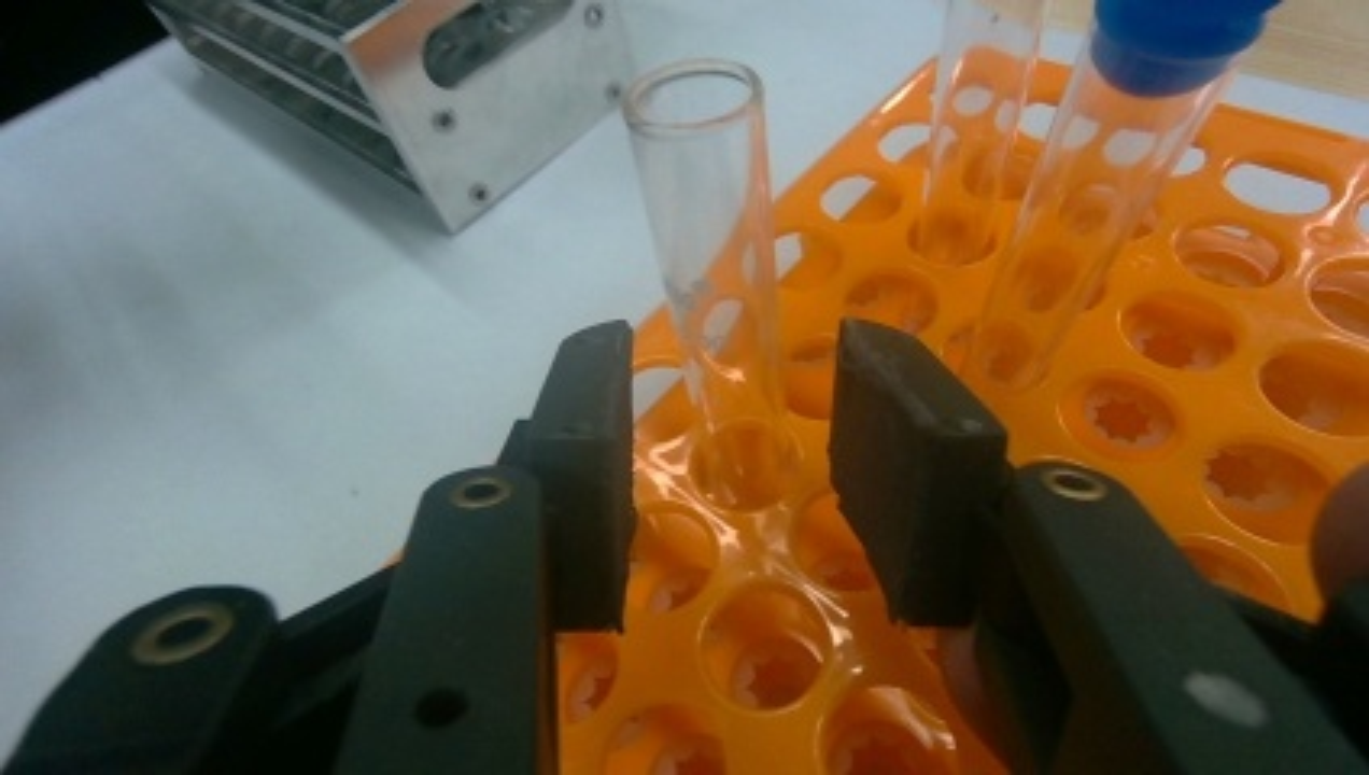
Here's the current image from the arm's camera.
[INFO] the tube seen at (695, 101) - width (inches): 0.6
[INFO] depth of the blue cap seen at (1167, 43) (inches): 2.6
